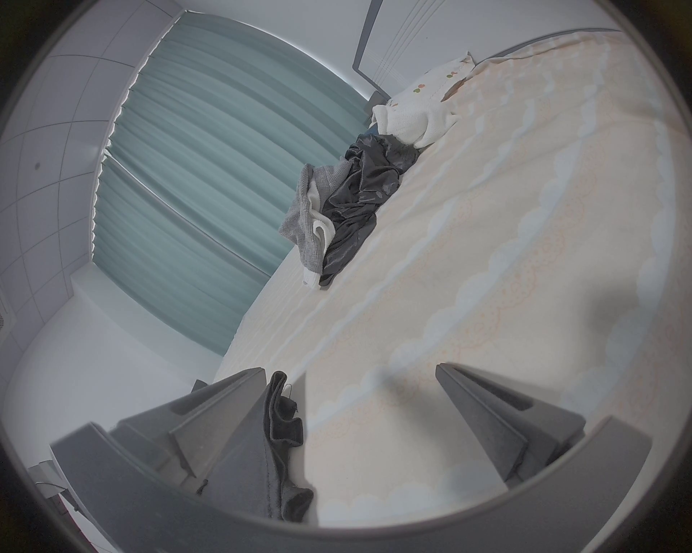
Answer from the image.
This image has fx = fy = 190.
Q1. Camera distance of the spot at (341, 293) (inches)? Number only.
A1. 9.4

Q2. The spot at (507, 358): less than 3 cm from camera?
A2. Nope.

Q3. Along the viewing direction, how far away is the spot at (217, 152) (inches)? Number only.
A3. 45.2

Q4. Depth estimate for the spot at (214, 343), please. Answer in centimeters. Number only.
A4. 215.1

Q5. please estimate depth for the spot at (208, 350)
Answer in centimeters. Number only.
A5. 216.3

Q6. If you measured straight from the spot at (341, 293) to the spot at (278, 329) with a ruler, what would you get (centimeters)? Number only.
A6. 21.6

